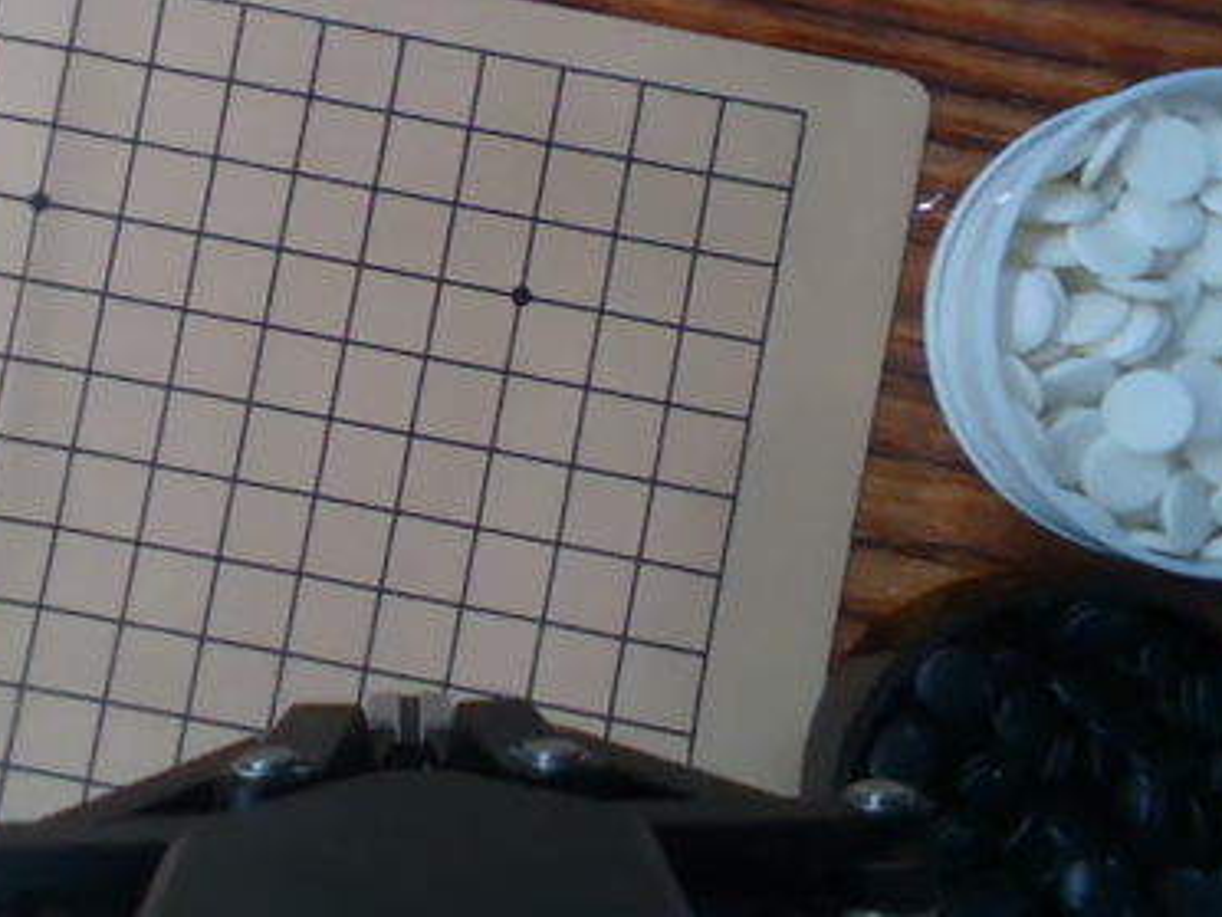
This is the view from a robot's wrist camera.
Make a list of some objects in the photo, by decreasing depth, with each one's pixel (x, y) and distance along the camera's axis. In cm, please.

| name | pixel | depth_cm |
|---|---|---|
| black go stone | [1144, 803] | 38.1 |
| black go stone | [996, 783] | 38.0 |
| black go stone | [1026, 721] | 37.8 |
| black go stone | [905, 751] | 37.6 |
| black go stone | [950, 685] | 37.5 |

